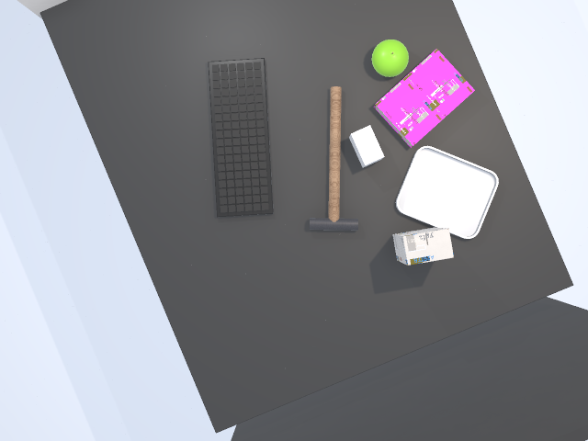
The block near [366, 146] is how far from the camera, in feet?
Answer:
4.5 feet, roughly.
Tell me the distance from the camera to the spot at [260, 102]. Measure in feet.
Answer:
The camera is 4.7 feet from the spot at [260, 102].
From this vantage point, how far off is the tray near [446, 192], in feet?
Answer:
Somewhere near 4.7 feet.
